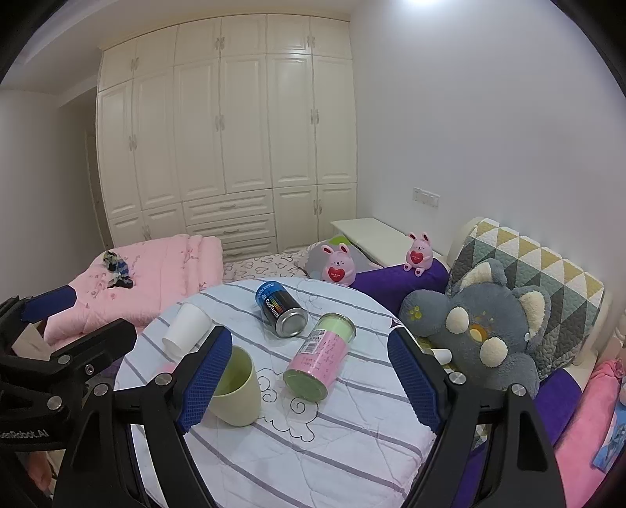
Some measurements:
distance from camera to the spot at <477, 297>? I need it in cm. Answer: 65.8 cm
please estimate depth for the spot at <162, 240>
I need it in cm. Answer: 140.7 cm
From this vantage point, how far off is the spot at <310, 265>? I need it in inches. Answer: 57.4 in
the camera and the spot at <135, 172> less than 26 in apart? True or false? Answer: false
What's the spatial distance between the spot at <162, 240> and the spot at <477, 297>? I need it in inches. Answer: 68.4 in
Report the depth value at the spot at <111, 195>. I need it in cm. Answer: 153.2 cm
